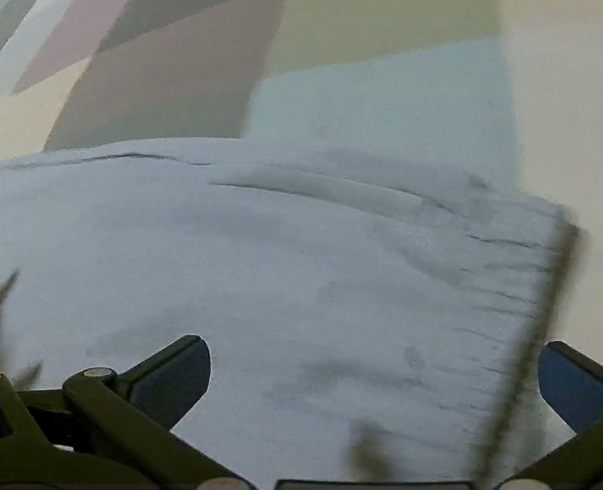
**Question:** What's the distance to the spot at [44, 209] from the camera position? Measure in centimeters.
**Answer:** ~42.6 centimeters

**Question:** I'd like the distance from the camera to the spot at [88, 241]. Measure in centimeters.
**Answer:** ~37.5 centimeters

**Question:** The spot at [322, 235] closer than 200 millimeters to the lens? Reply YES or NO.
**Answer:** NO

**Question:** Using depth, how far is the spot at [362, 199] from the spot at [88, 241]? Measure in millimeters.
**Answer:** ~220 millimeters

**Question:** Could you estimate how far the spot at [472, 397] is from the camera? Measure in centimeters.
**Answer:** ~20.9 centimeters

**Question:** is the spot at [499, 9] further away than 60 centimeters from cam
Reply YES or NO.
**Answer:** NO

